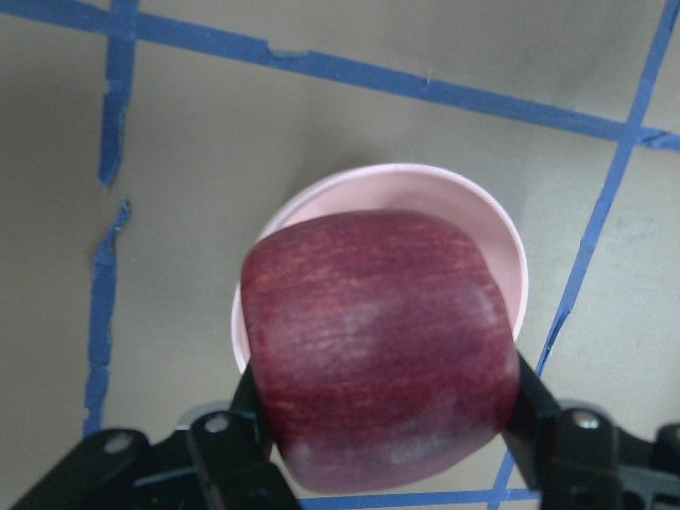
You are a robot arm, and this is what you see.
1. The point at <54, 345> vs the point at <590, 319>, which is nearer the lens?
point at <54, 345>
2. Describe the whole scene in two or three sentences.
A black gripper holds a dark red apple in front of the camera, above a pale pink bowl. The bowl sits on a grey-beige surface marked with strips of blue tape, some of them torn.
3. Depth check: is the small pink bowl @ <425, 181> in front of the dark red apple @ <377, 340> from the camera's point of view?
no
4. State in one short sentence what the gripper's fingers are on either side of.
The gripper's fingers are on either side of the apple.
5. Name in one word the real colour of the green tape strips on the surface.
Blue
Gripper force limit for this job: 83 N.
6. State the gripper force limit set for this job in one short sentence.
The gripper force limit is 83 N.
